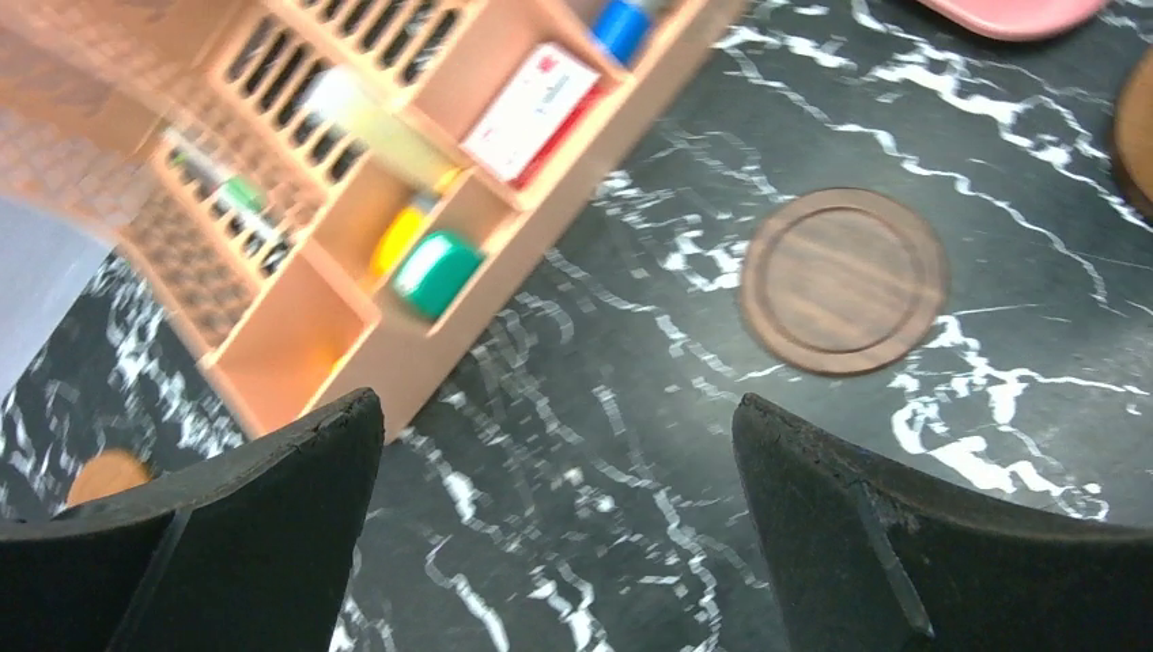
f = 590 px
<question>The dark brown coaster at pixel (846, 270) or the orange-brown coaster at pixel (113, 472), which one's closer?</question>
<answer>dark brown coaster</answer>
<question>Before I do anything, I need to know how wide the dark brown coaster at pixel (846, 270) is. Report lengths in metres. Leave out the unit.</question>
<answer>0.088</answer>
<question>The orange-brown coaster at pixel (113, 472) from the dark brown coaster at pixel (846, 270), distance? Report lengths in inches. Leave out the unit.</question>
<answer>19.6</answer>
